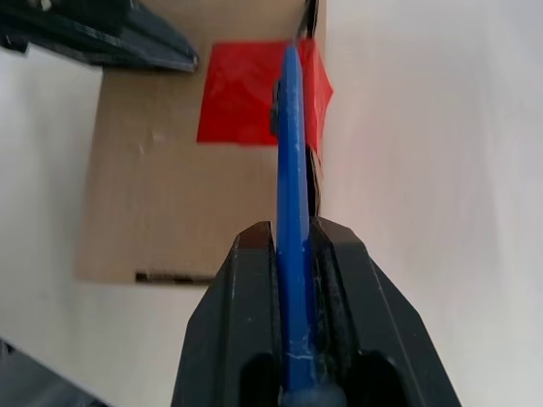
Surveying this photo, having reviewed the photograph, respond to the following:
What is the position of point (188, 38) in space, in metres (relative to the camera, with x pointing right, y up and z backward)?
(-0.035, 0.070, -0.160)

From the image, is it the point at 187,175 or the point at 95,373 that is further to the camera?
the point at 95,373

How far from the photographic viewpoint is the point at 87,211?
150 mm

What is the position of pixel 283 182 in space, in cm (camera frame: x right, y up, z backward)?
(0.2, 0.5, -8.2)

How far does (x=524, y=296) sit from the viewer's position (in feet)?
0.60

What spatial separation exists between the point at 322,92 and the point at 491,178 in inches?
4.31

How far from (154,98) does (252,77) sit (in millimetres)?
41

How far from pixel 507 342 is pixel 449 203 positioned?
71 mm

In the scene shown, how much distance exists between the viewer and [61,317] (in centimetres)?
22.5

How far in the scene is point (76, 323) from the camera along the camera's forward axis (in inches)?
8.75

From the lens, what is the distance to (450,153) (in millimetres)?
202

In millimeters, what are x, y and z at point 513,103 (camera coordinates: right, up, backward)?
(128, 53, -200)

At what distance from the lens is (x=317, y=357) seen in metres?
0.06

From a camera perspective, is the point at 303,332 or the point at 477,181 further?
the point at 477,181

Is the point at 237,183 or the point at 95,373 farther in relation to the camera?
the point at 95,373

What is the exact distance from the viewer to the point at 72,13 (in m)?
0.14

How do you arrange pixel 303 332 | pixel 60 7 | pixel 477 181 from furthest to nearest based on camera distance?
pixel 477 181 → pixel 60 7 → pixel 303 332

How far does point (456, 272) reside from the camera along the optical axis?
19.0 cm

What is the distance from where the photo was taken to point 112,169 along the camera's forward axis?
0.498 ft

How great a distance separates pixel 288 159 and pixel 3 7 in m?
0.12

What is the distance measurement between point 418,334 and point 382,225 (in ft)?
0.48

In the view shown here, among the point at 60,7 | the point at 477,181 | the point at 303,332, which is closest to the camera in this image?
the point at 303,332
